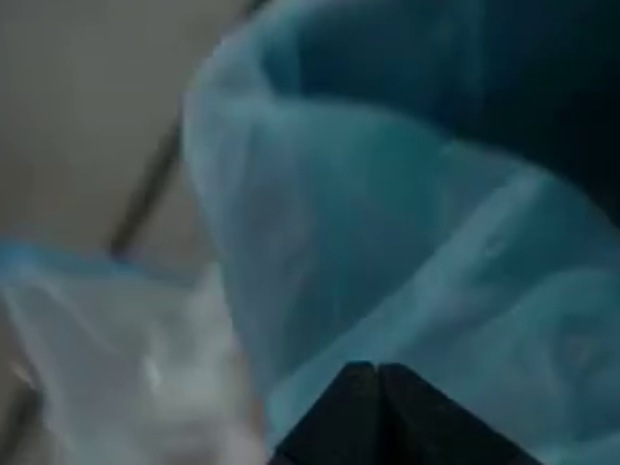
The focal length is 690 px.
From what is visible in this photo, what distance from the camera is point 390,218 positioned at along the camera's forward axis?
0.20m

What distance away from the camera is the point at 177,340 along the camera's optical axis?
1.536ft

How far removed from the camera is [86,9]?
7.250ft

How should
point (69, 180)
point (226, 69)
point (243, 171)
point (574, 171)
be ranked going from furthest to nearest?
point (69, 180), point (574, 171), point (226, 69), point (243, 171)

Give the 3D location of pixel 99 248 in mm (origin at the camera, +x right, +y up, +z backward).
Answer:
(-536, -42, -1759)

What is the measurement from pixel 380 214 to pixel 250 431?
257 millimetres

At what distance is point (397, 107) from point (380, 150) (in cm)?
8.3

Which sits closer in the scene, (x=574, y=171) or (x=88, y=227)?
(x=574, y=171)

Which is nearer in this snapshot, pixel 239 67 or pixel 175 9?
pixel 239 67

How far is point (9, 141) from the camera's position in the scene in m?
2.06

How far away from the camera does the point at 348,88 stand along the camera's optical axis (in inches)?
11.03

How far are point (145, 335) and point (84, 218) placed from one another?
1.40m

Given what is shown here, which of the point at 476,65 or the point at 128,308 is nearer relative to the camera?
the point at 476,65

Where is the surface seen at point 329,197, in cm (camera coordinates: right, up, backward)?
(0.6, 1.0, -20.5)

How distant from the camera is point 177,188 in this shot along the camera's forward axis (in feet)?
5.75

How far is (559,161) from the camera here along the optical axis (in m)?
0.32

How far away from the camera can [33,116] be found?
2075 millimetres

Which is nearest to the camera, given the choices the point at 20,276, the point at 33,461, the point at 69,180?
the point at 20,276

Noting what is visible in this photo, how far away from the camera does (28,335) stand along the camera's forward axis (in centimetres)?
48.8

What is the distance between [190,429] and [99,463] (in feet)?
0.22

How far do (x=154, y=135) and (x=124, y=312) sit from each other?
1411 mm

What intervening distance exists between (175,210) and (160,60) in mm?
509

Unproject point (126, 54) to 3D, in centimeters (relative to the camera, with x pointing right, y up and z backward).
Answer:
(-53.5, 51.6, -205.3)
